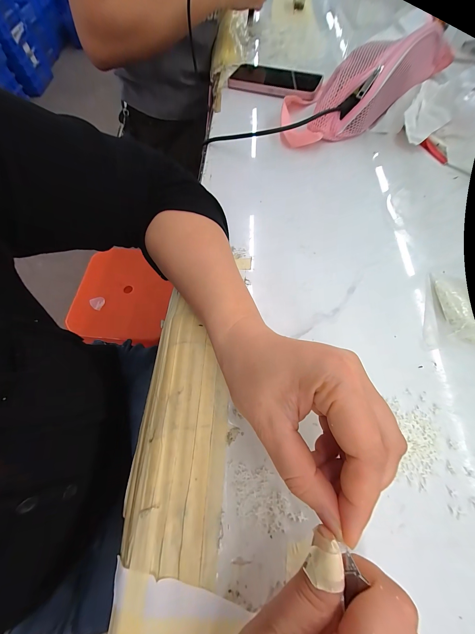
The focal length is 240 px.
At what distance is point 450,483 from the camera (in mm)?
181

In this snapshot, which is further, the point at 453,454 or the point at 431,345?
the point at 431,345

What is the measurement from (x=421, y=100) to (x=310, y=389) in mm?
454

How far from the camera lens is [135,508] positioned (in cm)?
17.6

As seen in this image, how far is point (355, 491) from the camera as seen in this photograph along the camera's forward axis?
10.7cm

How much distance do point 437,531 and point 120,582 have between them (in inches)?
8.87

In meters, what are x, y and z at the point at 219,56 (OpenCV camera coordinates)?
(-0.036, -0.532, 0.485)

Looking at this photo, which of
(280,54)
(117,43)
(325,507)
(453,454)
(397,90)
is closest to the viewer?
(325,507)

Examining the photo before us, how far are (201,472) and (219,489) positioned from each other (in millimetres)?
19

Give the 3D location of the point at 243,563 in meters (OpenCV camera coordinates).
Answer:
(0.004, 0.171, 0.165)

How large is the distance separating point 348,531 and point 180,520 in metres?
0.119

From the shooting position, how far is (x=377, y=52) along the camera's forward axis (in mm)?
308

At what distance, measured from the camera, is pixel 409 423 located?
19.8 cm

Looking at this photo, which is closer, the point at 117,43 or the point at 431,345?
the point at 431,345

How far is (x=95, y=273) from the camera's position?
599 mm

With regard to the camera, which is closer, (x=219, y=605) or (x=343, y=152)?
(x=219, y=605)

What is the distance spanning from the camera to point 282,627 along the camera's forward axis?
10.6 cm

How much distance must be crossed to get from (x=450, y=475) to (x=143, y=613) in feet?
0.776

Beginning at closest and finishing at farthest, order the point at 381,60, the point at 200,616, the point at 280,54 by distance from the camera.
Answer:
the point at 200,616, the point at 381,60, the point at 280,54

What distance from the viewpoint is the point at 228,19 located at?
0.506 meters

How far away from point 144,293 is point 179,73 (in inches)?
19.70

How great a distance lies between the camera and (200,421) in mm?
197

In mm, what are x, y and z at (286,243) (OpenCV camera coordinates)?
(104, -156, 503)
